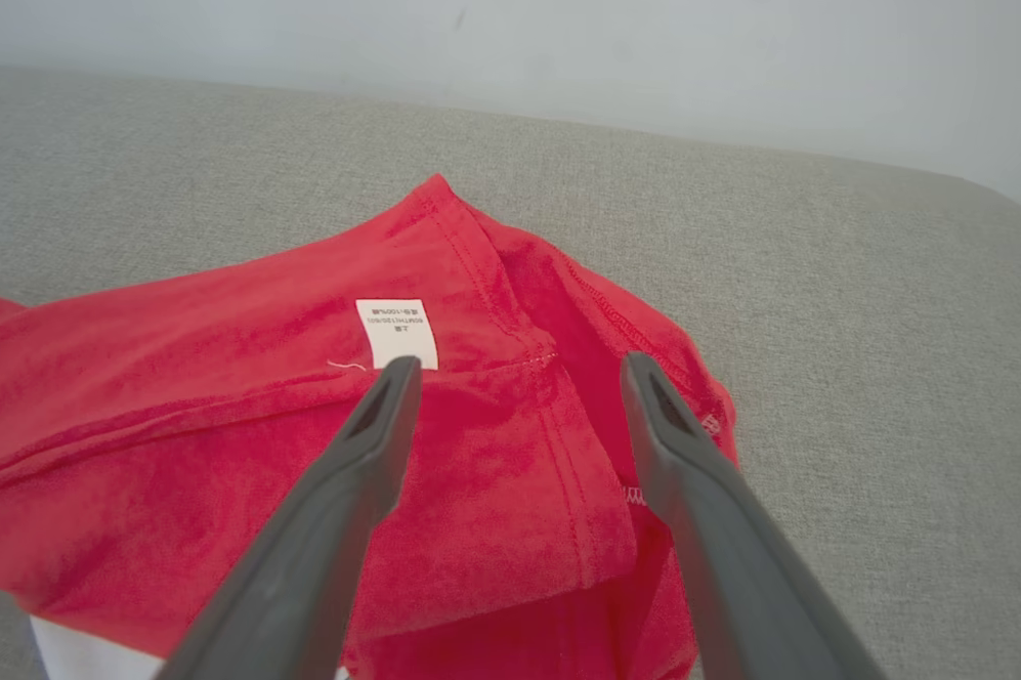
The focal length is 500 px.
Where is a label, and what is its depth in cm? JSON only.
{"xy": [396, 333], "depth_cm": 20.4}
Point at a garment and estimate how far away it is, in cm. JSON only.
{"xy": [188, 398], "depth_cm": 17.3}
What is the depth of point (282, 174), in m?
0.284
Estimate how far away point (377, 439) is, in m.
0.086
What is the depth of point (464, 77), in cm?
47.4
